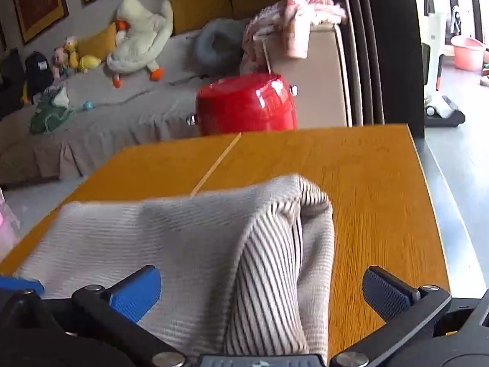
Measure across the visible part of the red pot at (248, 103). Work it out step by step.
True span ≈ 24.0 cm
Opposite edges: (196, 106), (293, 100)
Span in pixels = √((293 − 196)² + (106 − 100)²) = 97 px
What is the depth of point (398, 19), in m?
1.101
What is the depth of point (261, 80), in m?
0.741
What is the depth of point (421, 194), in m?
0.276
